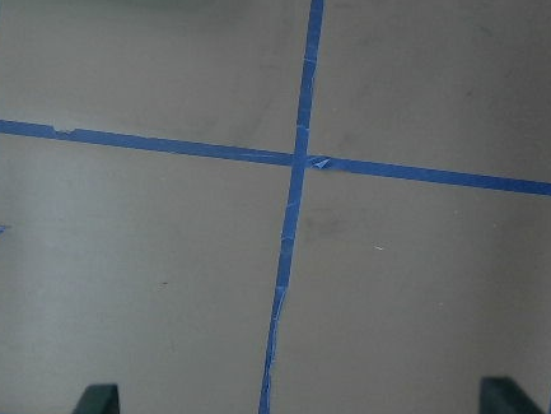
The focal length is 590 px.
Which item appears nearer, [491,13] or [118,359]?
[491,13]

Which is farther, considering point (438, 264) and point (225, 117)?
point (438, 264)

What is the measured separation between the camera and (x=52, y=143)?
44.2 centimetres

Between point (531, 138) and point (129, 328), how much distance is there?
348mm

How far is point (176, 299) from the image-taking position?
46.9 centimetres

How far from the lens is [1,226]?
1.480ft

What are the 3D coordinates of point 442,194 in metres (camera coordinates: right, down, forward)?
(0.130, -0.010, 0.466)

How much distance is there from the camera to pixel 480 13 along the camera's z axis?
17.47 inches

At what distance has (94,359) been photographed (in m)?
0.473

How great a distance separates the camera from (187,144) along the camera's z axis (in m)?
0.448

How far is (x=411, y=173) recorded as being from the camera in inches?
18.19

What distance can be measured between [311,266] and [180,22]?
21.3cm

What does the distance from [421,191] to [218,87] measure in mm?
177

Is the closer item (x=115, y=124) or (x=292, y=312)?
(x=115, y=124)

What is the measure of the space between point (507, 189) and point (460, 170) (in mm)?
41

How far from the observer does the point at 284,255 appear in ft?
1.534

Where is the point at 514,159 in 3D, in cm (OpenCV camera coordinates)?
(18.5, -3.7, 46.5)

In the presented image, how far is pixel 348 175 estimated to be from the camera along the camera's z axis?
45.9 centimetres

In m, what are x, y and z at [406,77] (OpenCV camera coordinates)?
(0.099, -0.099, 0.449)

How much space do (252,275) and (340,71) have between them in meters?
0.172

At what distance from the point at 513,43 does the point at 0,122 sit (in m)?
0.393
